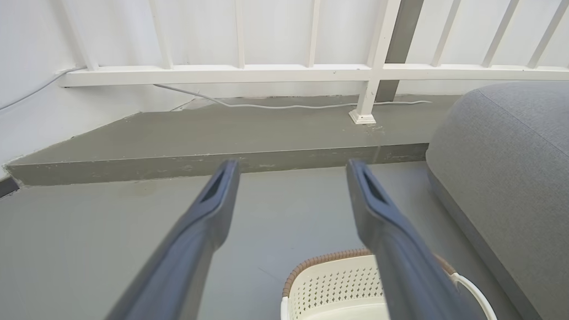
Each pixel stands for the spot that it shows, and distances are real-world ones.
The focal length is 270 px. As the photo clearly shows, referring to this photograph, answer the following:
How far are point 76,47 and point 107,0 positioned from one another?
14.9cm

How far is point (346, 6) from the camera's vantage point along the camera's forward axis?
0.90m

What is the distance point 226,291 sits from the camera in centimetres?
53.5

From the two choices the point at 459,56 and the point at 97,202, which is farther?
the point at 459,56

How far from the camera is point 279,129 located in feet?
2.77

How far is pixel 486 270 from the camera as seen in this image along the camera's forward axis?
581 mm

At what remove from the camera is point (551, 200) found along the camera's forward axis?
1.313 ft

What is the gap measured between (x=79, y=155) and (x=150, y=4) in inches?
17.16

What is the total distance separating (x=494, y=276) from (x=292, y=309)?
1.402 feet

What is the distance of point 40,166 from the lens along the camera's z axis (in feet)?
2.21

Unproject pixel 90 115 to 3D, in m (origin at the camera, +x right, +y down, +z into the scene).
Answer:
(-0.570, -0.132, 0.771)

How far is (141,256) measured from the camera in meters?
0.58

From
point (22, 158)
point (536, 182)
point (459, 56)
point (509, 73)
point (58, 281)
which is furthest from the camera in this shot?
point (459, 56)

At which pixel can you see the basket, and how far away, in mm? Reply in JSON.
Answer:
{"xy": [339, 305], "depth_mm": 510}

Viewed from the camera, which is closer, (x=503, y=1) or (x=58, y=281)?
(x=58, y=281)

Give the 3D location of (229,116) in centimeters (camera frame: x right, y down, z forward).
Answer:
(-18.2, -14.6, 89.1)

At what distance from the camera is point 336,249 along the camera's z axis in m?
0.62

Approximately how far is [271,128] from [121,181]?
0.46 m
